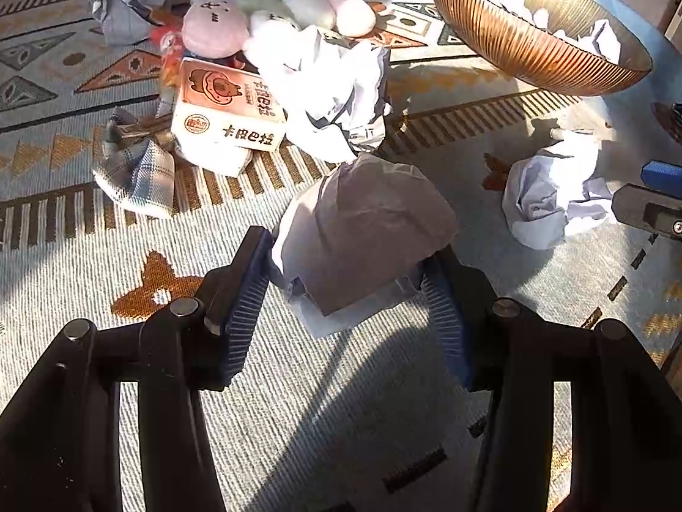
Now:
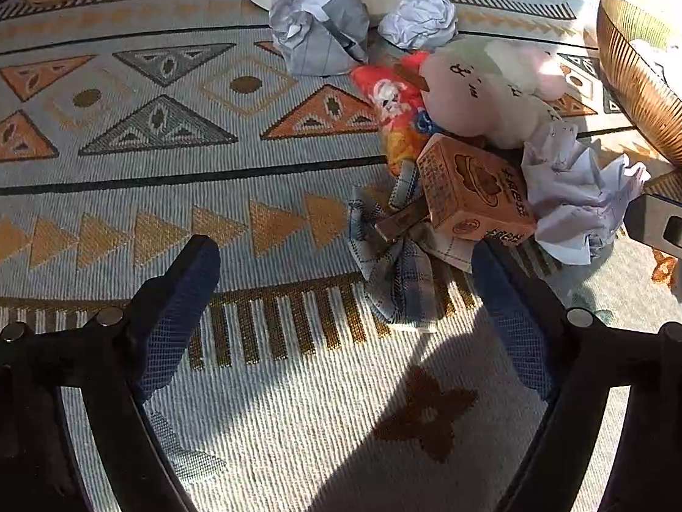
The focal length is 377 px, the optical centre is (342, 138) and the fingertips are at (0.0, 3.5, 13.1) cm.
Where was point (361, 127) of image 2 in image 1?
[152, 75]
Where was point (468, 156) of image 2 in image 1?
[211, 70]
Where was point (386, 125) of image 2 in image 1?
[162, 65]
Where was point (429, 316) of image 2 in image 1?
[158, 200]
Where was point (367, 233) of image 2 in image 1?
[116, 136]
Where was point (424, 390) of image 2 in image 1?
[158, 272]
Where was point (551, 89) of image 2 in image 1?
[353, 24]
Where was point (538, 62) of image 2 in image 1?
[339, 1]
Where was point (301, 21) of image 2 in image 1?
out of view
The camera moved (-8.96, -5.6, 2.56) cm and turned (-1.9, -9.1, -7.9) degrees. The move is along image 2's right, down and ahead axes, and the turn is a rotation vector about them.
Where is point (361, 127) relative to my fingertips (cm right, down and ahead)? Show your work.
Match in image 1: (152, 75)
Lens distortion: too large to triangulate
Depth by eye ≈ 20.8 cm
Right of the camera = (x - centre x) * depth / focal length = (361 - 342) * 20.8 / 377 = 1.0 cm
Down from the camera = (y - centre y) * depth / focal length = (127 - 138) * 20.8 / 377 = -0.6 cm
From the fingertips = (right, down, depth) - fingertips = (1.0, -0.6, 20.8) - (0.0, 3.5, 13.1) = (1.0, -4.1, 7.7) cm
Between the fingers? no
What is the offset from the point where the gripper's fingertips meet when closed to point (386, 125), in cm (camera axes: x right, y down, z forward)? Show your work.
Match in image 1: (162, 65)
Lens distortion: too large to triangulate
Depth by eye ≈ 19.2 cm
Right of the camera = (x - centre x) * depth / focal length = (386 - 342) * 19.2 / 377 = 2.2 cm
Down from the camera = (y - centre y) * depth / focal length = (125 - 138) * 19.2 / 377 = -0.7 cm
From the fingertips = (right, down, depth) - fingertips = (2.2, -0.7, 19.2) - (0.0, 3.5, 13.1) = (2.2, -4.2, 6.1) cm
Between the fingers? no
